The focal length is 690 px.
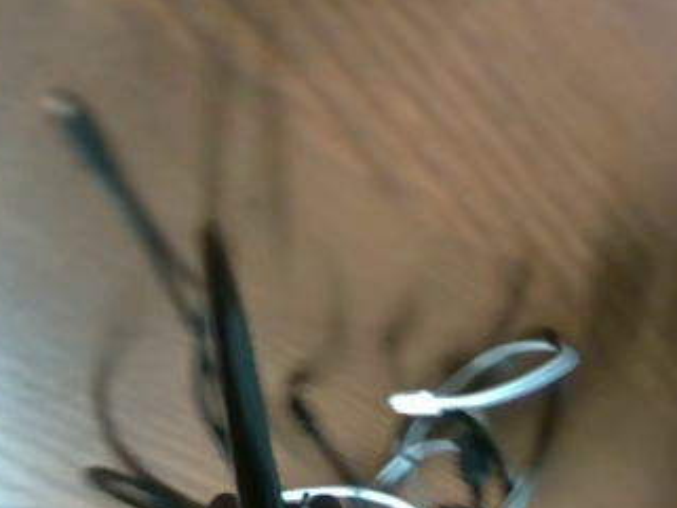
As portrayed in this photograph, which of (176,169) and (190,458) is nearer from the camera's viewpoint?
(176,169)

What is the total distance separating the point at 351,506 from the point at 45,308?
0.180 metres

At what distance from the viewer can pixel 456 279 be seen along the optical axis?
1.073ft

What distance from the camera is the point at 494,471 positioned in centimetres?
37.4

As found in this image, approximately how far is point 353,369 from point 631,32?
203 mm

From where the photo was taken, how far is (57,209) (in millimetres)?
237

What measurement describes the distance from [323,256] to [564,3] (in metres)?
0.153

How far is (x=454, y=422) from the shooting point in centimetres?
35.1

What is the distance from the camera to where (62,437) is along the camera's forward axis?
0.850 feet

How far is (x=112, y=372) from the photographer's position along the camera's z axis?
10.31 inches

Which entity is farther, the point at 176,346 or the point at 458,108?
the point at 458,108

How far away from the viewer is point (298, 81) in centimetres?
26.7

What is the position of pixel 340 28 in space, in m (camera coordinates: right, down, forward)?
(0.000, -0.086, 0.269)

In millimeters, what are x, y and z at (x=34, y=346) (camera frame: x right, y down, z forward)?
(-114, 35, 246)

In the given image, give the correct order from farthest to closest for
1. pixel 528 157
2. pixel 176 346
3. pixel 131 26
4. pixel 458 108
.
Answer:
pixel 528 157
pixel 458 108
pixel 176 346
pixel 131 26

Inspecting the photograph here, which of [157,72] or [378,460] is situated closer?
[157,72]

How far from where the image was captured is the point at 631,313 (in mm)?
388

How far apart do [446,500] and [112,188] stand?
0.240 meters

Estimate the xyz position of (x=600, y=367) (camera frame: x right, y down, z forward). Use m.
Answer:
(0.143, 0.063, 0.389)

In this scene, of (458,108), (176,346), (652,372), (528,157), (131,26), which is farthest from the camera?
(652,372)

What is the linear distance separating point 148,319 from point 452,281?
0.467 ft

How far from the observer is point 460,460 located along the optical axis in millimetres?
360

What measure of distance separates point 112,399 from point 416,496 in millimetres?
171
